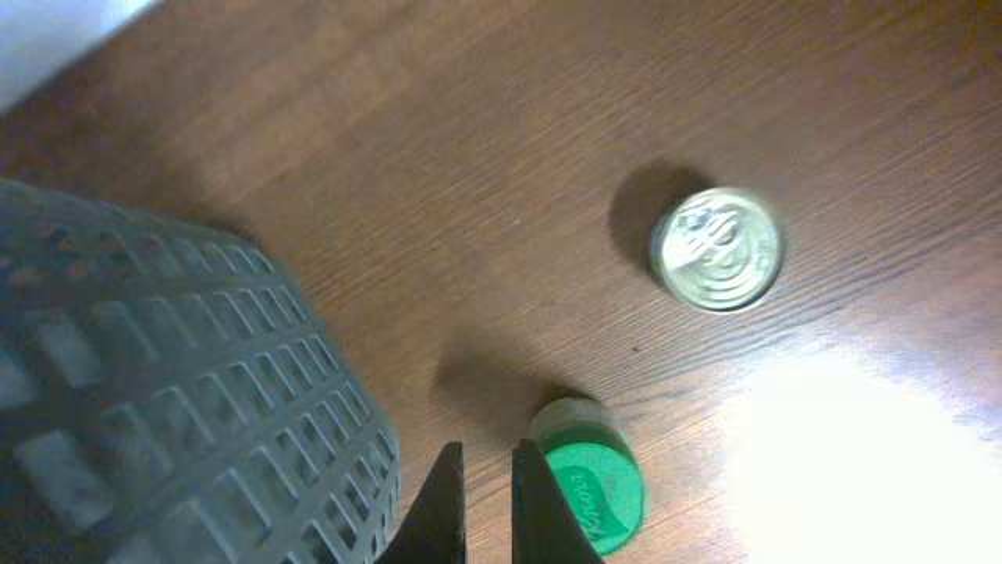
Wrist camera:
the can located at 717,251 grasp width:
7.5 centimetres
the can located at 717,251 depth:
30.4 centimetres
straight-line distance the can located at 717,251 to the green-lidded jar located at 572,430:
13.7 centimetres
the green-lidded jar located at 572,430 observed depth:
28.3 centimetres
